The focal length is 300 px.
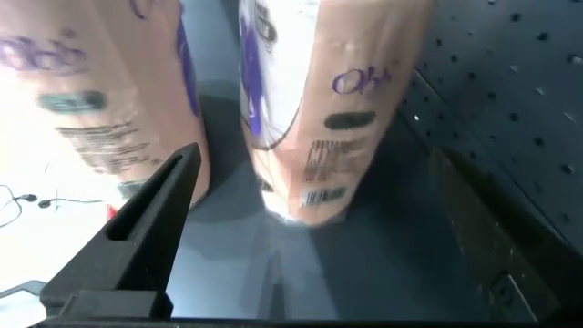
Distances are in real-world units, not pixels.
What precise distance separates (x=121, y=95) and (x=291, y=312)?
6.46 inches

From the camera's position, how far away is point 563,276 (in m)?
0.07

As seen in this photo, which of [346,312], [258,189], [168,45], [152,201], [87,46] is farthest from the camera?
[258,189]

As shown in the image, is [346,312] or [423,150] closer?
[346,312]

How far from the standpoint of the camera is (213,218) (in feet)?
0.77

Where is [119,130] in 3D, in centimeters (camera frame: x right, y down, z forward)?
(-8.9, -1.7, 15.5)

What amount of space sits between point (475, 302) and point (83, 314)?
9.48 inches

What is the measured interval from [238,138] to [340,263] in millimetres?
149

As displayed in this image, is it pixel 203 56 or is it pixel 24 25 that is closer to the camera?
pixel 24 25

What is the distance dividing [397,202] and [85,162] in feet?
0.74

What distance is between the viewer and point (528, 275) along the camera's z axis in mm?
71

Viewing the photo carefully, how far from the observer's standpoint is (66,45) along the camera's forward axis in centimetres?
11.5

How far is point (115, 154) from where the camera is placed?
0.17 meters

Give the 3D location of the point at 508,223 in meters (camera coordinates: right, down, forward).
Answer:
(0.060, 0.017, 0.082)

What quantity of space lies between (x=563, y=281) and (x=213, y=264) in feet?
0.62

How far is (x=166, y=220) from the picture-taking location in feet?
0.31

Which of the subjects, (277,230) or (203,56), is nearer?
(277,230)

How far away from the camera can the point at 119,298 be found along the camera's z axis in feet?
0.20

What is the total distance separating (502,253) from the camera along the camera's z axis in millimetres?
80

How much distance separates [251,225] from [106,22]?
0.526 feet

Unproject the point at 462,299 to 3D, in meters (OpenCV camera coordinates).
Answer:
(0.122, 0.097, 0.212)

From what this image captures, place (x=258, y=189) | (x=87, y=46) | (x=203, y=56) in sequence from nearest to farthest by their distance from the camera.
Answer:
(x=87, y=46) → (x=258, y=189) → (x=203, y=56)

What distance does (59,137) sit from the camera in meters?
0.15
